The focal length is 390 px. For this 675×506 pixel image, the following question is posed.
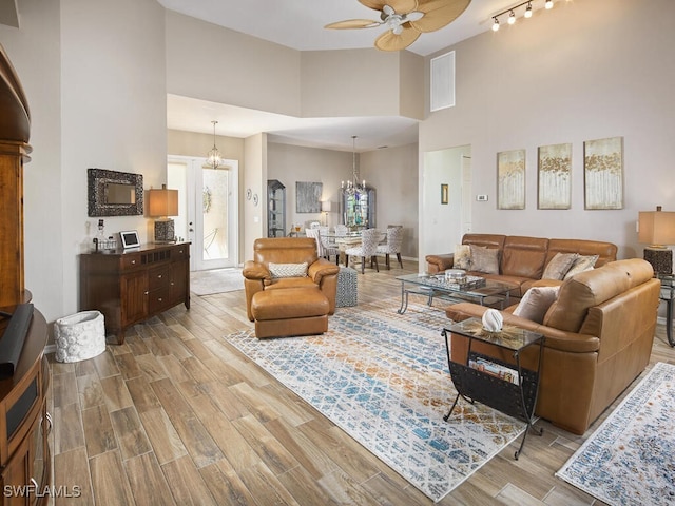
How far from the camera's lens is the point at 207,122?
7047 millimetres

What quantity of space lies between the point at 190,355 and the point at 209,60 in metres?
4.35

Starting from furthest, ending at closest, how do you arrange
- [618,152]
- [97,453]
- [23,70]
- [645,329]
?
[618,152], [23,70], [645,329], [97,453]

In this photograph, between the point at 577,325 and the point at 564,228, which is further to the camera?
the point at 564,228

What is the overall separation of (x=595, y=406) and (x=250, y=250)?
7160 millimetres

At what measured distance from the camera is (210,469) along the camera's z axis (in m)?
2.02

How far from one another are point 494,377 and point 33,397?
2.23 m

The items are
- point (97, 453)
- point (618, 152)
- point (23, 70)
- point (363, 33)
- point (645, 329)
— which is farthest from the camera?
point (363, 33)

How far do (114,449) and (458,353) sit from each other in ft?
7.37

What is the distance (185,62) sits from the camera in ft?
17.8

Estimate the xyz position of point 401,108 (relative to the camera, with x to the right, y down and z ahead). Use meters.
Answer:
(1.09, -2.47, 6.55)

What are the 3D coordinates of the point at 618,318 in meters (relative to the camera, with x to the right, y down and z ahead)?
(1.72, 0.40, 2.36)

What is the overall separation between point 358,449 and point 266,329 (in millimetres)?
1976

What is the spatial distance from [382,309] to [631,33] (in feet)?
14.6

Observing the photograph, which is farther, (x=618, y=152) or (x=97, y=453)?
(x=618, y=152)

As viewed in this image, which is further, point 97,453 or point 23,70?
point 23,70

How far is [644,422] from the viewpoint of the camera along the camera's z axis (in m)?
2.46

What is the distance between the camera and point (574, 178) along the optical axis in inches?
203

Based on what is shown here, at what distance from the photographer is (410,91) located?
670 centimetres

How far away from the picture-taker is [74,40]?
12.4ft

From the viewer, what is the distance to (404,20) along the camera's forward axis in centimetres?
335

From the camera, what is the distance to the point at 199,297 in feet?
19.4

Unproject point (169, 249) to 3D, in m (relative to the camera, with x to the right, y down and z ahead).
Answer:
(-2.07, -0.05, 4.75)
